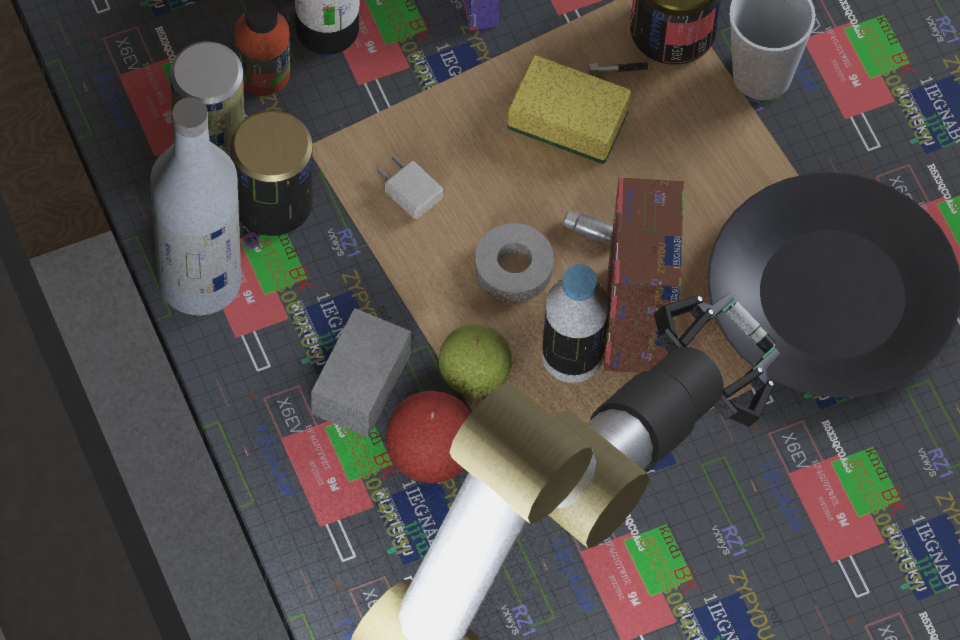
How far does the camera sit from the plug at (589, 227)?
Answer:
4.08 meters.
what is distance between the point at (821, 300) and the can at (273, 172)
Answer:
0.52 meters.
distance camera the can at (273, 172)
Answer:
3.99 meters.
